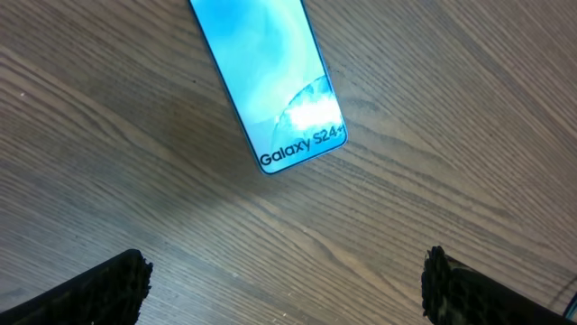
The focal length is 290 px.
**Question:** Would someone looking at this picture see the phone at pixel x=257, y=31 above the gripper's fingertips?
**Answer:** Yes.

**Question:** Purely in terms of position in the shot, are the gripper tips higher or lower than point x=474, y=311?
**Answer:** The gripper tips are higher in the shot.

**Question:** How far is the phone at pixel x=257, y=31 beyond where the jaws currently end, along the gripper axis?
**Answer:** 15.6 centimeters or so.

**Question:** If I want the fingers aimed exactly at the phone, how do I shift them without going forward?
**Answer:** Move 2.2 centimeters left and 6.5 centimeters up to align with the phone.

